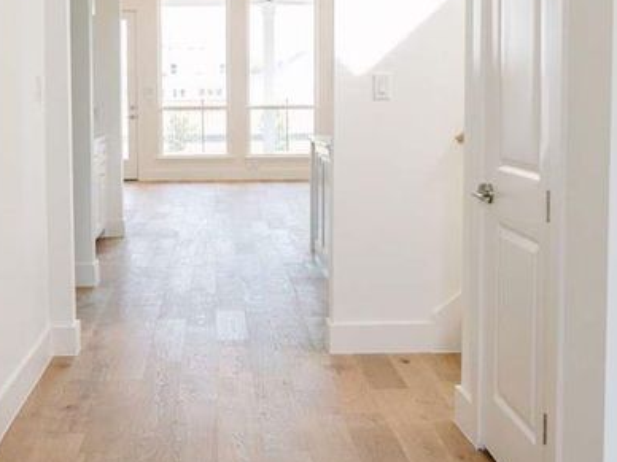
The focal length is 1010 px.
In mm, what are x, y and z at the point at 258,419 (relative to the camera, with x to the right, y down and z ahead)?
(-180, 664, 3615)

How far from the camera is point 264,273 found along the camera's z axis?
252 inches

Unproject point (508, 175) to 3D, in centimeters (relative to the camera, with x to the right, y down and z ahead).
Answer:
(57, -16, 296)

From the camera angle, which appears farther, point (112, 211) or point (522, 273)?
point (112, 211)

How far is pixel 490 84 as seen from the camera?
123 inches

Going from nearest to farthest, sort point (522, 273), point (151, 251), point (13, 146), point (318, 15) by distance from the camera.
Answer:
point (522, 273), point (13, 146), point (151, 251), point (318, 15)

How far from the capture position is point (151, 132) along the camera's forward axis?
41.4 ft

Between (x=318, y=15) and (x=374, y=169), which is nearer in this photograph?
(x=374, y=169)

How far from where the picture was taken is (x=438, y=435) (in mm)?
3507

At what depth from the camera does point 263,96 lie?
41.7ft

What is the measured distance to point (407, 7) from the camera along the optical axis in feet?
14.6

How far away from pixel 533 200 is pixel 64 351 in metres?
2.47

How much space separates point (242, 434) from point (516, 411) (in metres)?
0.95

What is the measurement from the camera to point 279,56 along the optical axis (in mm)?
12687

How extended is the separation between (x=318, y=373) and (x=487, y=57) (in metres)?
1.65

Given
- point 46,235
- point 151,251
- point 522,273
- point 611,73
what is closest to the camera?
point 611,73

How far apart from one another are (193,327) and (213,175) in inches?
310

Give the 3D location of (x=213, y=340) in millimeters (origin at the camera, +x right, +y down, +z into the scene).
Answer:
(-442, 508, 4728)

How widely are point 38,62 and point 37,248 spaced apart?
2.54 ft

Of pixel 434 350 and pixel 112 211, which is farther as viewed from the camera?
pixel 112 211

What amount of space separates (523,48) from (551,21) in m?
0.24

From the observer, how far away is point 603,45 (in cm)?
222

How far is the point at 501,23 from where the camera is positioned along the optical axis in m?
3.01
